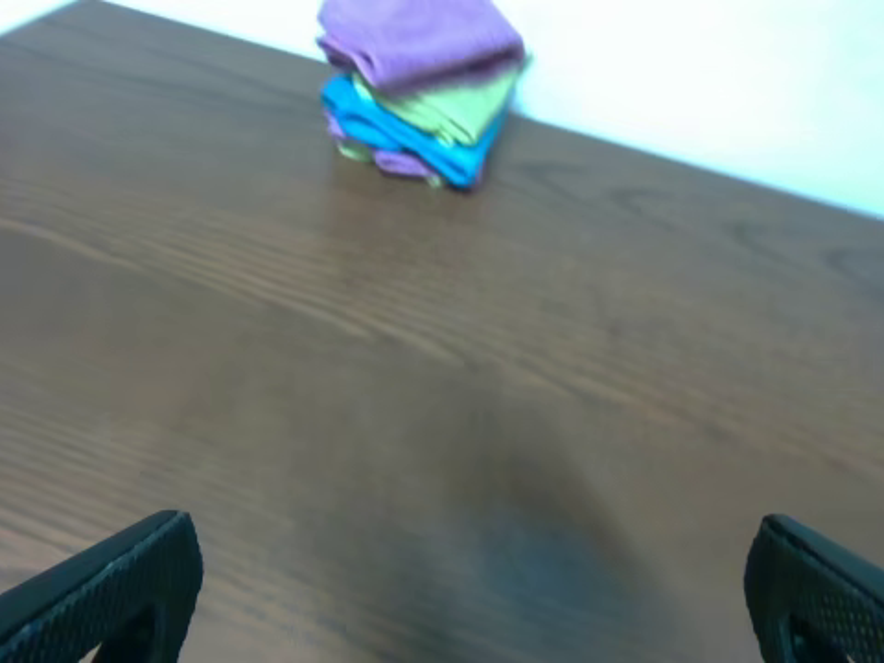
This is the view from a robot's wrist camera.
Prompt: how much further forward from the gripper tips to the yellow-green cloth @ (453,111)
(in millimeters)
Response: 424 millimeters

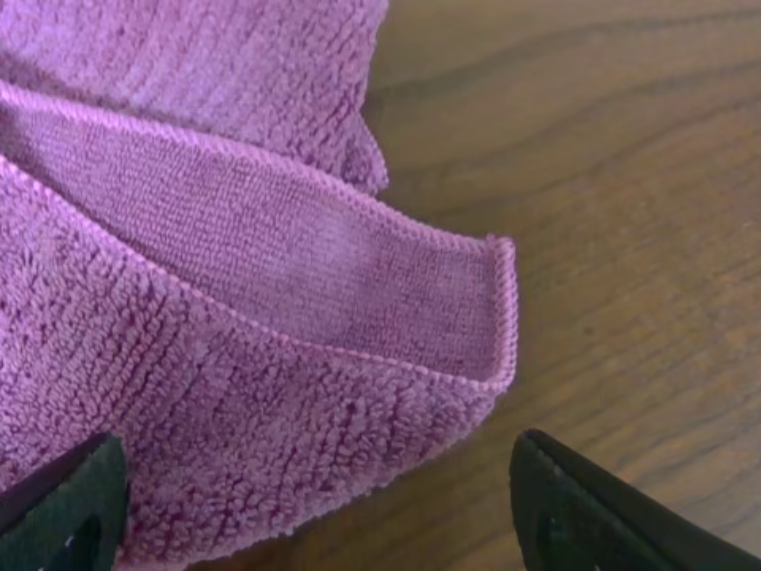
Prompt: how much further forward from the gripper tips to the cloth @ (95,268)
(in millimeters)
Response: 28 millimeters

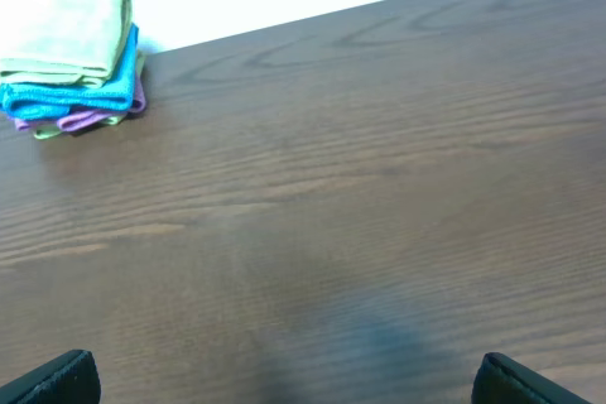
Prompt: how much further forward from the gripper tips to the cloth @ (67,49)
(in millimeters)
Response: 344 millimeters

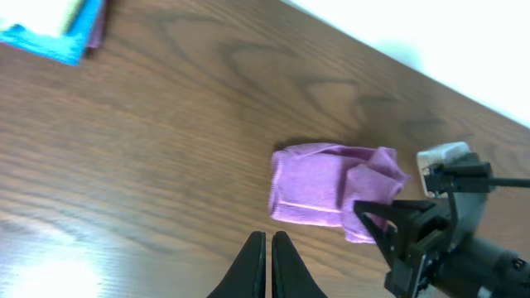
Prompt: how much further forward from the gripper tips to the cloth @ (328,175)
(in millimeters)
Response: 234 millimeters

